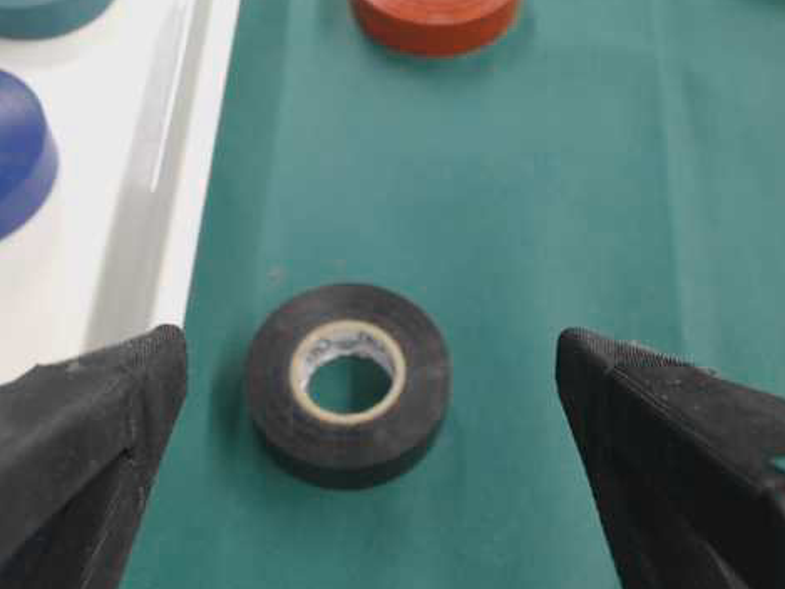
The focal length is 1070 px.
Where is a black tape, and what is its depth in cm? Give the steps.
Pixel: (333, 450)
Edges: (246, 386), (449, 386)
Apparent size = 449 - 246 = 203 px
Physical size ~ 6.4 cm
Distance from the camera = focal length * physical size / apparent size = 1070 * 6.4 / 203 = 33.7 cm
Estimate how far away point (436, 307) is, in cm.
37.1
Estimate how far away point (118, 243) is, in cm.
38.4
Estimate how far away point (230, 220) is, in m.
0.39
